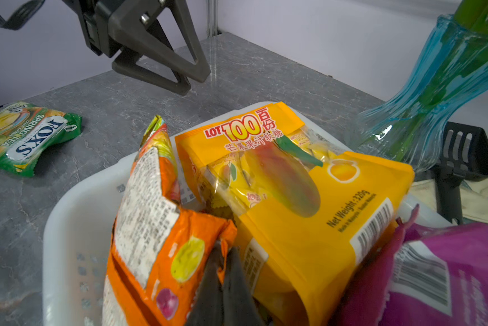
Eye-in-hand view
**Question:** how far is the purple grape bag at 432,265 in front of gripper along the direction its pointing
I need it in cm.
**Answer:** 0.6 centimetres.

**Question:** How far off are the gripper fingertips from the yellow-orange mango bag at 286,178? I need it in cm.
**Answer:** Looks like 7.1 centimetres.

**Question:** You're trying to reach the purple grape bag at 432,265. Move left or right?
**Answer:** Right for the purple grape bag at 432,265.

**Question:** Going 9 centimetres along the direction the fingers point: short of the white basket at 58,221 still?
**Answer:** Nope.

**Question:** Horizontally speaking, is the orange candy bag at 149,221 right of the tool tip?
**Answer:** Nope.

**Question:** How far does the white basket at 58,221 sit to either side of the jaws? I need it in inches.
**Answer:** 4.9 inches left, more or less.

